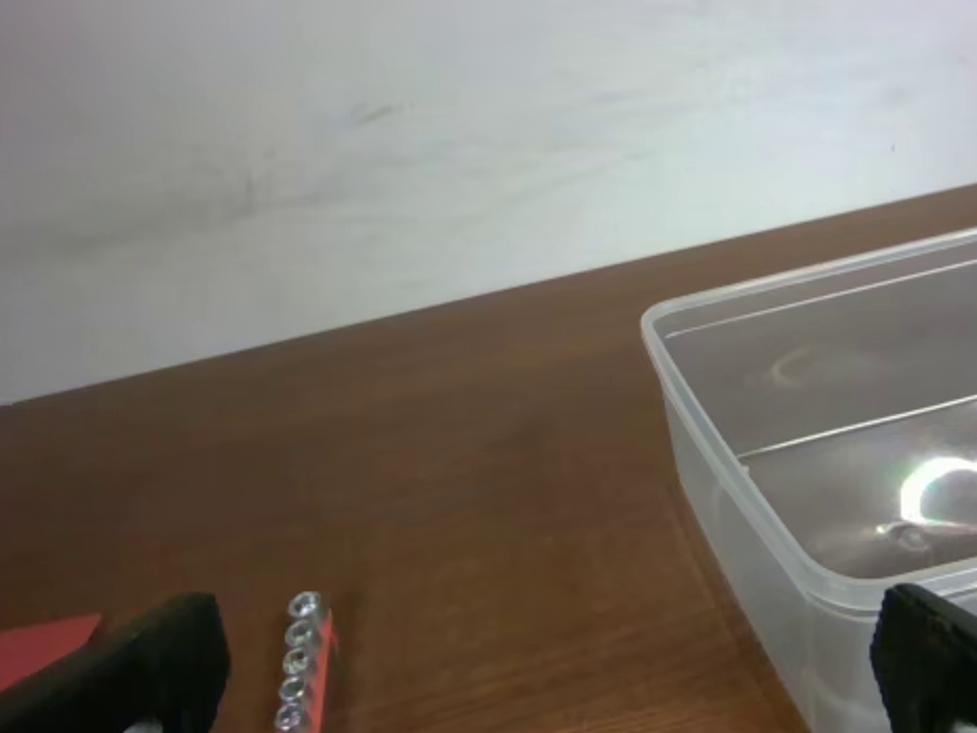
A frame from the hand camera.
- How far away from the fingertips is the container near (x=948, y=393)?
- 35.4 centimeters
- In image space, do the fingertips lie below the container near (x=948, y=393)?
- yes
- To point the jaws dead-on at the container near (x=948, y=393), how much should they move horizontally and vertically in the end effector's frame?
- right: 21.6 centimeters, then down: 9.8 centimeters
